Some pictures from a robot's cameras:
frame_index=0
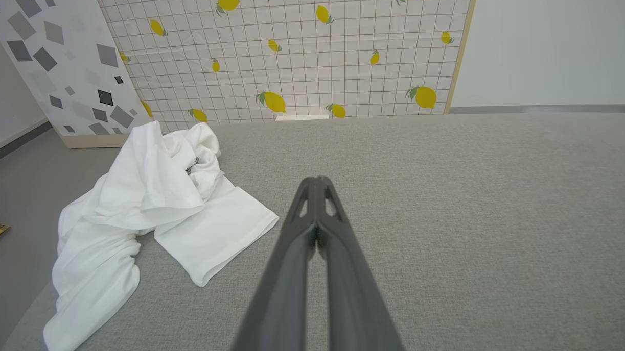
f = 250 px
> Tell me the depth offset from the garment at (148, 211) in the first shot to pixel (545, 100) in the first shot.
Subtracting the depth of the garment at (148, 211) in the first shot from that of pixel (545, 100) in the first shot gives 82.6 cm.
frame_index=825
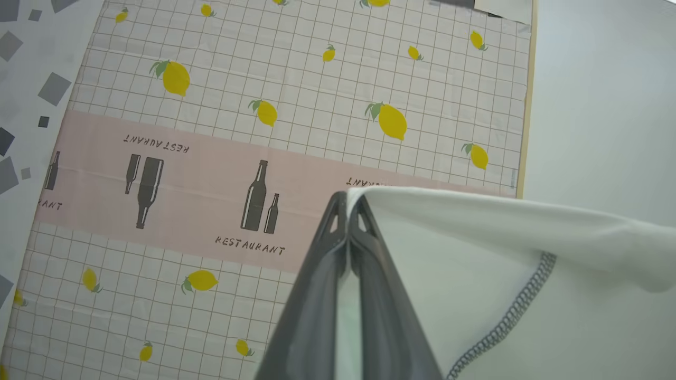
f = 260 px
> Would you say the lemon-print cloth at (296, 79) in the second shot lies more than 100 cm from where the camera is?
no
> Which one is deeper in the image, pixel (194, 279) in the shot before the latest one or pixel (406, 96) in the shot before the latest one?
Looking at pixel (406, 96) in the shot before the latest one and pixel (194, 279) in the shot before the latest one, the one further back is pixel (406, 96) in the shot before the latest one.
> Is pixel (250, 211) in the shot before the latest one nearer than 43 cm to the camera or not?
yes
